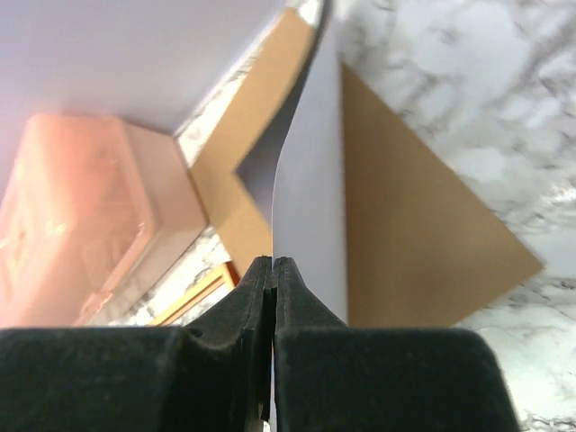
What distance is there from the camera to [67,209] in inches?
16.31

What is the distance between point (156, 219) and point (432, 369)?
48.1 centimetres

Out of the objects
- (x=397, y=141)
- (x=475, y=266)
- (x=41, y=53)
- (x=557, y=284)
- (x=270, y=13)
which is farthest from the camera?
(x=270, y=13)

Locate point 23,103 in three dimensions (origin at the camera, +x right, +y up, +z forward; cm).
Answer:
(-34.0, 14.7, 44.6)

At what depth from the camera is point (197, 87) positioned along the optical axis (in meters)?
0.537

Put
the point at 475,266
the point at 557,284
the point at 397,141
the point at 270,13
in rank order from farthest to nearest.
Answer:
the point at 270,13, the point at 397,141, the point at 475,266, the point at 557,284

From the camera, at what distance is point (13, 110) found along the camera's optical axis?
450 mm

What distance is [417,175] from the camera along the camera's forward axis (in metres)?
0.344

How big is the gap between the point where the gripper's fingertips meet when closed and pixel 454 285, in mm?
242

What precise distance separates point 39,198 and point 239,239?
0.864 ft

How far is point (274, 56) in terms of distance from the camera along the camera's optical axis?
1.497 ft

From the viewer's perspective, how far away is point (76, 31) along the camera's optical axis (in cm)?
38.5

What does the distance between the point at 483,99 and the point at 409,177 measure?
9.2 cm

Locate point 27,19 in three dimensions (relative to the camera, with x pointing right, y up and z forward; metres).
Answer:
(-0.266, 0.201, 0.354)

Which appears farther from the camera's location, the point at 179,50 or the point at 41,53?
the point at 179,50

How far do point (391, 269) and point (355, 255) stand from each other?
4.2cm

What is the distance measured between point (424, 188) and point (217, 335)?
0.311 meters

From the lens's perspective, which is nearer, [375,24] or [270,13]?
[375,24]

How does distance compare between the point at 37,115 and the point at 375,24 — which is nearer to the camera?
the point at 375,24

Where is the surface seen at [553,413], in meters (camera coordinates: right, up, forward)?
(0.212, -0.158, 0.282)

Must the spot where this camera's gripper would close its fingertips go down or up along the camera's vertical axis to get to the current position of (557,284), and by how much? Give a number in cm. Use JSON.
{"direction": "down", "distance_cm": 3.4}

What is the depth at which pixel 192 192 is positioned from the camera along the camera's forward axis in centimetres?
56.3

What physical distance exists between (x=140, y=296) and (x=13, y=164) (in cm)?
31.3

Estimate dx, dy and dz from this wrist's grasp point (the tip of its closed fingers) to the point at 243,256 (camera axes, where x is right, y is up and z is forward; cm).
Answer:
(-6.1, -3.5, 35.7)

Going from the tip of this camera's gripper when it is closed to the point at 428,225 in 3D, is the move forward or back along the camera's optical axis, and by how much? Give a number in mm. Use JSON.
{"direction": "forward", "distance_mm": 190}

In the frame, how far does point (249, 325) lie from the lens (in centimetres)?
7.8

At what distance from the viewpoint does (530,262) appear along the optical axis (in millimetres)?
288
